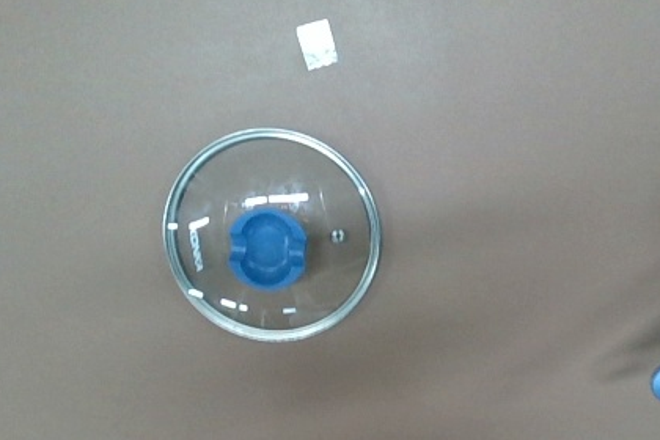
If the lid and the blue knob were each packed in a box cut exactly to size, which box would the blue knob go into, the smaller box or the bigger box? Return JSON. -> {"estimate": "the smaller box"}
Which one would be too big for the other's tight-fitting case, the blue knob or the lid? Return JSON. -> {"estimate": "the lid"}
